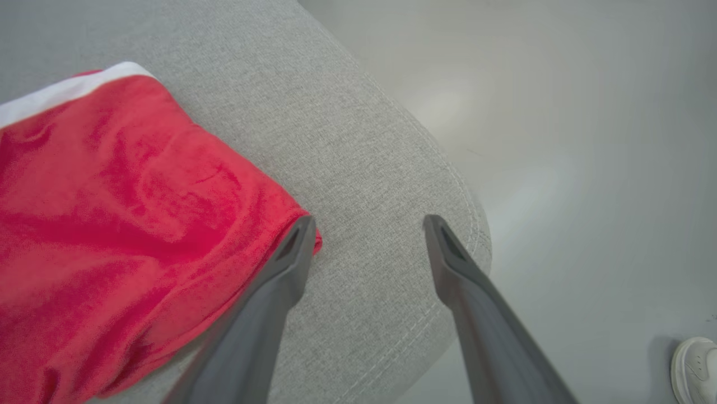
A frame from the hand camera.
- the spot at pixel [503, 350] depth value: 6cm.
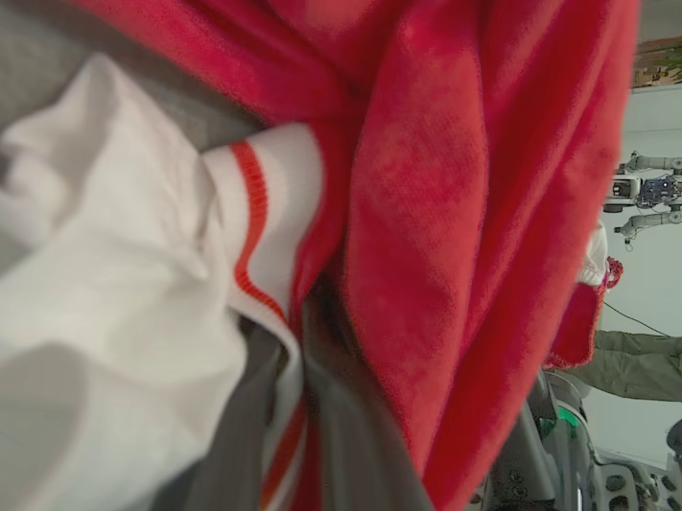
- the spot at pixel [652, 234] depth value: 324cm.
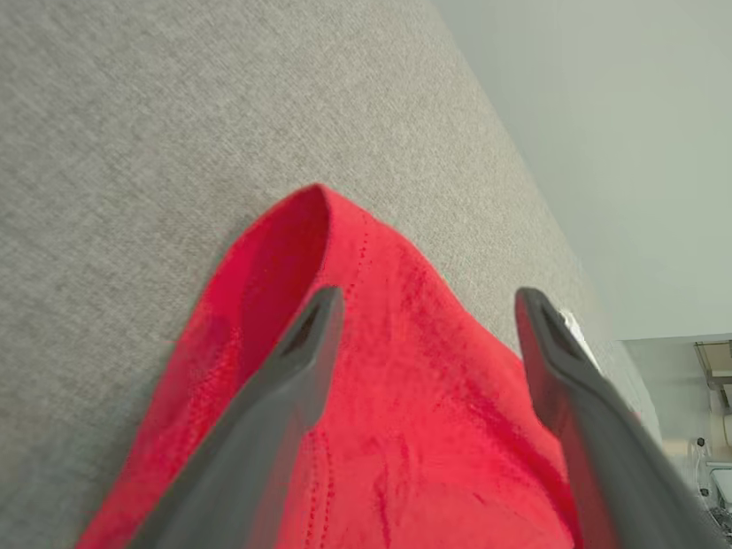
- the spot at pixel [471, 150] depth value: 26cm.
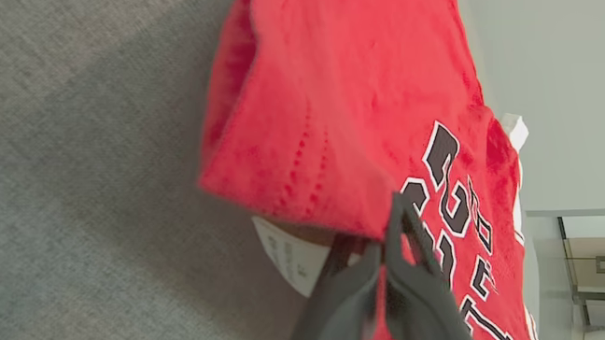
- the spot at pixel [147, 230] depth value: 15cm.
